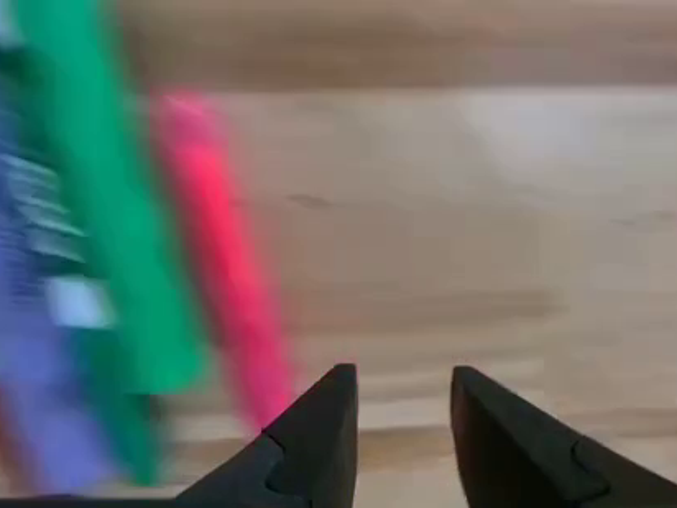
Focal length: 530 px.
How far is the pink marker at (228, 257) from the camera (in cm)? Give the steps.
Real size ≈ 1.5 cm
Opposite edges: (191, 270), (253, 249)
Apparent size = sqrt((253 - 191)^2 + (270 - 249)^2) = 65 px
Depth = focal length * real size / apparent size = 530 * 1.5 / 65 = 12.2 cm
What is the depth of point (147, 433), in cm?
13.7
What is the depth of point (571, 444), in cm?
7.2
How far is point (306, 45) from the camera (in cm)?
11.6
